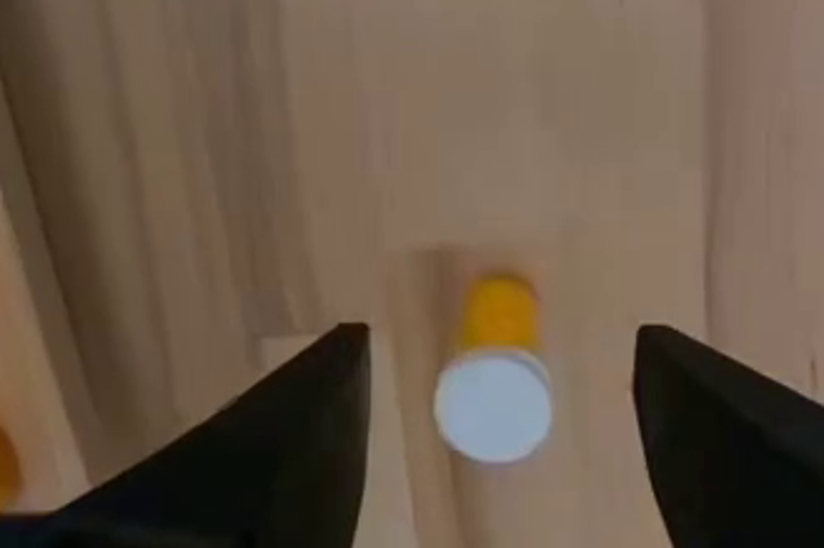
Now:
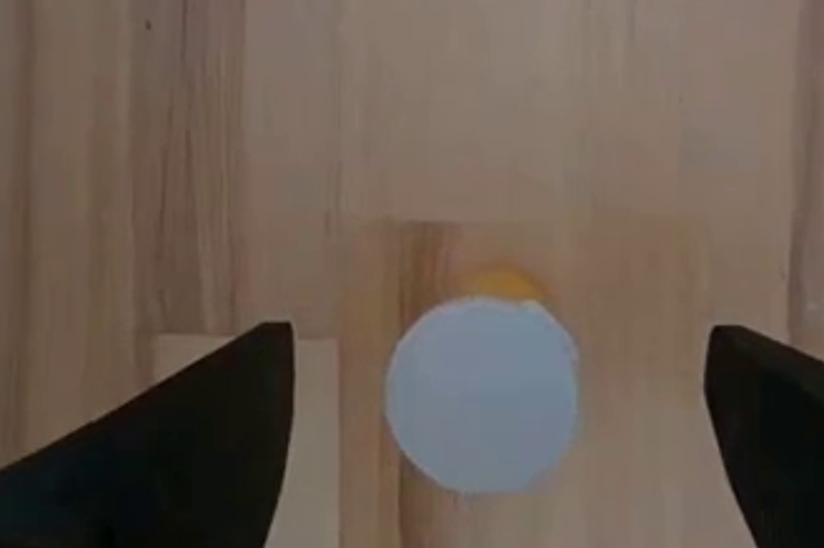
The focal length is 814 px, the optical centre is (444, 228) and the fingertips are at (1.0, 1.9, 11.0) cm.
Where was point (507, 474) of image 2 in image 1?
[516, 447]
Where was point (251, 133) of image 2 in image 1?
[307, 192]
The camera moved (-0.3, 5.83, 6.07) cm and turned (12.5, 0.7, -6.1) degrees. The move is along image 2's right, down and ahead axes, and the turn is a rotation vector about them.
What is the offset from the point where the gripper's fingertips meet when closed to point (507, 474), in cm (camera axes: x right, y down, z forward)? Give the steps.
In image 1: (516, 447)
Lens distortion: small
With the camera's turn undone = (516, 447) rotated by (-12.5, -0.7, 6.1) degrees = (476, 659)
Shift in y = 659 − 474 = 185 px
Pixels from centre = 659 − 228 = 431 px
Depth = (focal length × move down − pixels from centre × move ahead) ÷ shift = (814 × 5.83 − 431 × 6.07) ÷ 185 = (4745.62 − 2616.17) ÷ 185 = 2129.45 ÷ 185 = 11.5 cm
Right of the camera = (x − centre x) × depth ÷ focal length = (507 − 444) × 11.5 ÷ 814 = 0.9 cm
Down from the camera = (y − centre y) × depth ÷ focal length = (474 − 228) × 11.5 ÷ 814 = 3.5 cm
Offset = (right, down, depth) − fingertips = (0.9, 3.5, 11.5) − (1.0, 1.9, 11.0) = (-0.1, 1.6, 0.5) cm
Between the fingers? maybe
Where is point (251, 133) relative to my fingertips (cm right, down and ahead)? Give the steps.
In image 1: (307, 192)
Lens distortion: small
With the camera's turn undone = (307, 192) rotated by (-12.5, -0.7, 6.1) degrees = (290, 356)
Shift in y = 356 − 133 = 223 px
Pixels from centre = 356 − 228 = 128 px
Depth = (focal length × move down − pixels from centre × move ahead) ÷ shift = (814 × 5.83 − 128 × 6.07) ÷ 223 = (4745.62 − 776.96) ÷ 223 = 3968.66 ÷ 223 = 17.8 cm
Right of the camera = (x − centre x) × depth ÷ focal length = (251 − 444) × 17.8 ÷ 814 = -4.2 cm
Down from the camera = (y − centre y) × depth ÷ focal length = (133 − 228) × 17.8 ÷ 814 = -2.1 cm
Offset = (right, down, depth) − fingertips = (-4.2, -2.1, 17.8) − (1.0, 1.9, 11.0) = (-5.2, -4.0, 6.8) cm
Between the fingers? no
